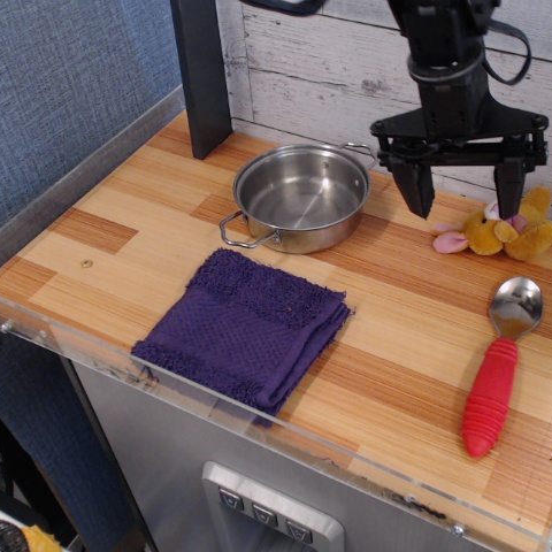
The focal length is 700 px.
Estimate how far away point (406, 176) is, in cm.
42.8
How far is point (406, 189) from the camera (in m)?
0.436
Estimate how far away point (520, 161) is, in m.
0.393
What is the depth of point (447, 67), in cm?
36.3
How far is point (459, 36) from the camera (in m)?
0.348
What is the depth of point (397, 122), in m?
0.419
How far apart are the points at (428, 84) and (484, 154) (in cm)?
6.5
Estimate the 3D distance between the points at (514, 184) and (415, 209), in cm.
6.8
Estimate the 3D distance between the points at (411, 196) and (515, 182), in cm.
6.7
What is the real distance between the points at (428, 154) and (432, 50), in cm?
7.6
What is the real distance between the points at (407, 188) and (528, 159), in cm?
7.5
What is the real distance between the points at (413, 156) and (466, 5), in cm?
9.9
